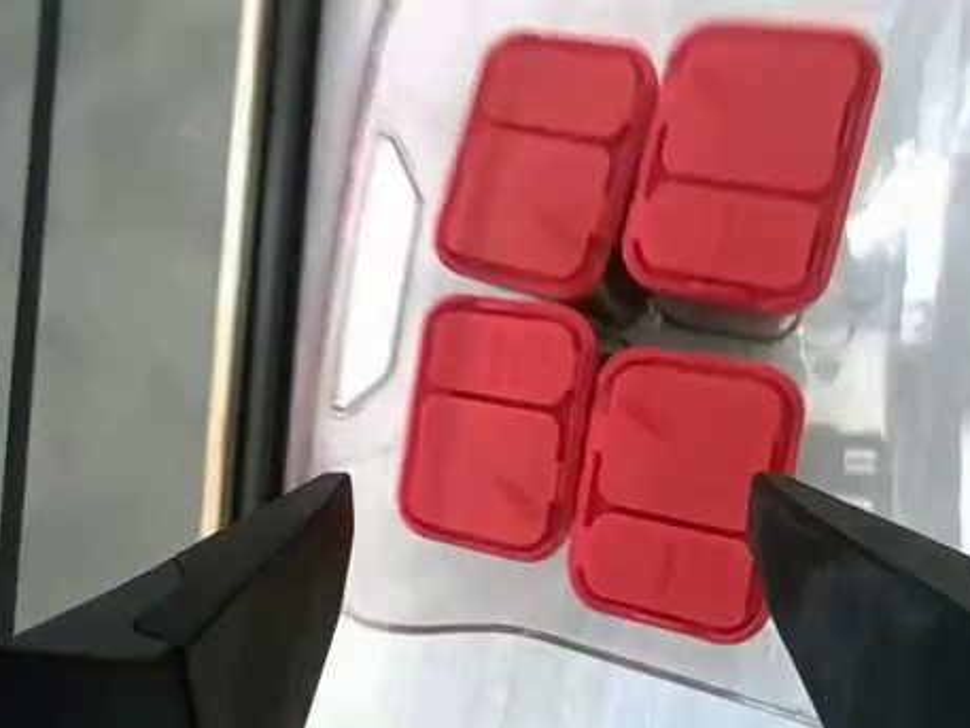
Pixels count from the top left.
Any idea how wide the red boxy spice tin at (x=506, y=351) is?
approximately 0.047 m

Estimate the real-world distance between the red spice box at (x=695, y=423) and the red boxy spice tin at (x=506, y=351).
approximately 0.049 m

